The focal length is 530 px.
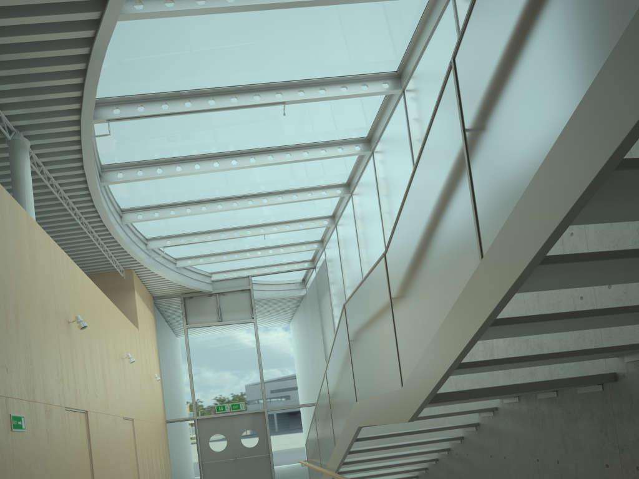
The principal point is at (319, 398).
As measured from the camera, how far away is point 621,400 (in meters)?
3.83

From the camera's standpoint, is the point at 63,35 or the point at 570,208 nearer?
the point at 570,208

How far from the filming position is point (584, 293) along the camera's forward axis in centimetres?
409

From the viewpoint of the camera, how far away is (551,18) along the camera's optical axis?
179 cm

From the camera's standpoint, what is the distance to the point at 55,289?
20.8ft

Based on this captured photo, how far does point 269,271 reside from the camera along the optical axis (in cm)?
1554

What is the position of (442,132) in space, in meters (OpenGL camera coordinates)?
(0.63, 1.36, -2.71)

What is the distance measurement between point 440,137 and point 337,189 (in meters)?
8.46

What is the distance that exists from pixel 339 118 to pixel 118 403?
19.2 ft

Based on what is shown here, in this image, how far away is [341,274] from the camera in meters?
12.4

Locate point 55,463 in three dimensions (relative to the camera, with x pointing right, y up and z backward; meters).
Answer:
(-2.82, -0.69, -5.65)

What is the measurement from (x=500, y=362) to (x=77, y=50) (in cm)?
500

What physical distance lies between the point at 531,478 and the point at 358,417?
1.78 meters

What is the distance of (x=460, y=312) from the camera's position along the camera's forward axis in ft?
8.86

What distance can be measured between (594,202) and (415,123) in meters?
5.86

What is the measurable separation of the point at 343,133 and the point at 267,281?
23.6ft

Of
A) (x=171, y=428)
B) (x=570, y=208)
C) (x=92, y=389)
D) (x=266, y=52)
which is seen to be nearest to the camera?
(x=570, y=208)

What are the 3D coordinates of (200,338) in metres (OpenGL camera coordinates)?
(-3.39, 1.70, -15.12)

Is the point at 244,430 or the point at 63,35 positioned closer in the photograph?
the point at 63,35

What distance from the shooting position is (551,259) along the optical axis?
2.20 meters

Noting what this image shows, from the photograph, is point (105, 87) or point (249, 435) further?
point (249, 435)

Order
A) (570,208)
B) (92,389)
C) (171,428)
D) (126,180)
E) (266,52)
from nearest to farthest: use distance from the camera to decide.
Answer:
(570,208), (266,52), (92,389), (126,180), (171,428)

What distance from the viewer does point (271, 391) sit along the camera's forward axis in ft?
50.2
